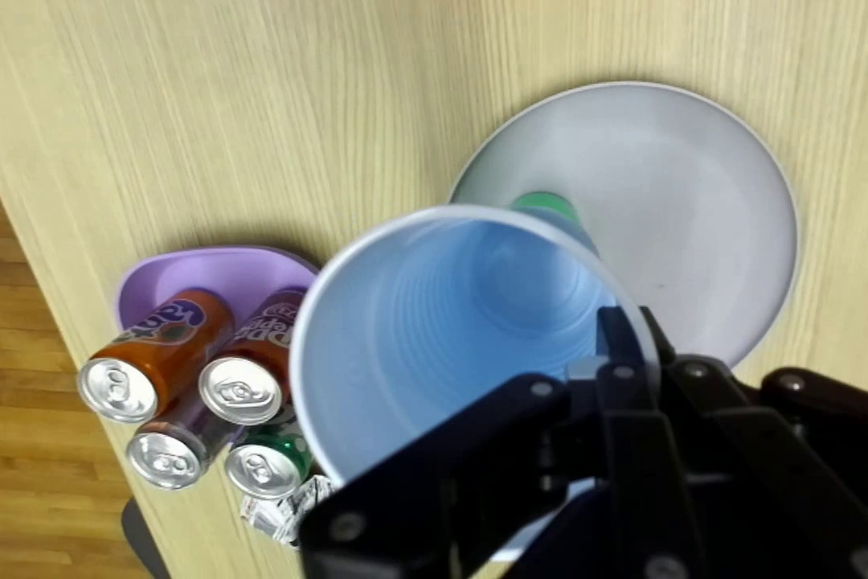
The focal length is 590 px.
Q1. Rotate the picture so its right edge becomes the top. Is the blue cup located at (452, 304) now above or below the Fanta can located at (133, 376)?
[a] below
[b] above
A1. [b]

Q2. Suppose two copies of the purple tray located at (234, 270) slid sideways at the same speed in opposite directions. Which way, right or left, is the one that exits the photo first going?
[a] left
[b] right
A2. [a]

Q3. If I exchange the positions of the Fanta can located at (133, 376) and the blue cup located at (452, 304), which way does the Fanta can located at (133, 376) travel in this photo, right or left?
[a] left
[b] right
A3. [b]

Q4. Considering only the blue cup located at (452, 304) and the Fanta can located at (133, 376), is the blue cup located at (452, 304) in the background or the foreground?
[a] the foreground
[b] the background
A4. [a]

